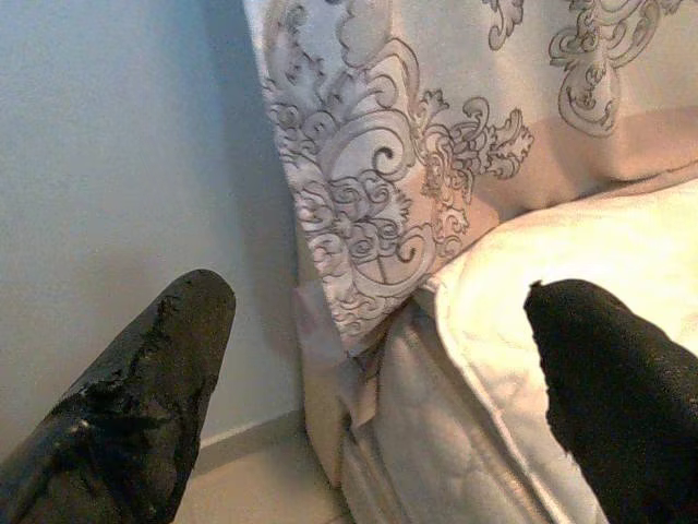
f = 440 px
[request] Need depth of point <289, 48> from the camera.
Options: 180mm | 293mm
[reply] 293mm
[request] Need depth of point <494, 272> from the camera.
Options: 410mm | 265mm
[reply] 410mm
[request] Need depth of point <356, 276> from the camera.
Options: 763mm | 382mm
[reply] 382mm
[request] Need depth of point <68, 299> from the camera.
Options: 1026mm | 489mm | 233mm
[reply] 489mm
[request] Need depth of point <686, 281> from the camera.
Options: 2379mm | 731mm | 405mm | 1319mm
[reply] 405mm
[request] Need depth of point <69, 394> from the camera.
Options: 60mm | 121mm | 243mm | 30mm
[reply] 60mm
